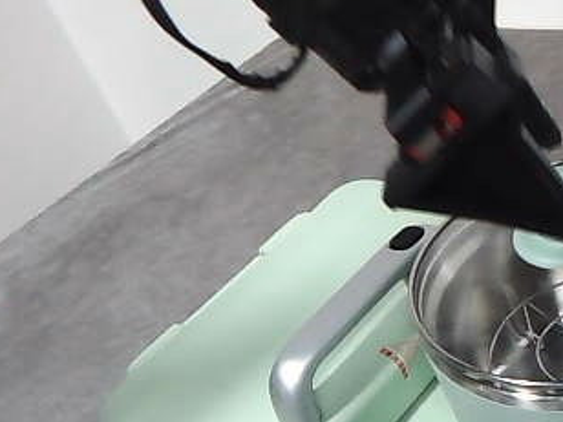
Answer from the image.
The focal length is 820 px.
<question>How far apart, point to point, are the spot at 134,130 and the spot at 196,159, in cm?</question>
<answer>77 cm</answer>
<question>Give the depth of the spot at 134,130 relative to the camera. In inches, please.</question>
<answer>66 in</answer>
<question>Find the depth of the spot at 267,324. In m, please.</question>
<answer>0.50 m</answer>
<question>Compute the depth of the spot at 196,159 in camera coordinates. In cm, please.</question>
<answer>94 cm</answer>
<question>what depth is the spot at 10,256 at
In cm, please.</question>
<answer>92 cm</answer>
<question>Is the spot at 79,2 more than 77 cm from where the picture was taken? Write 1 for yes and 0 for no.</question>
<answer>1</answer>
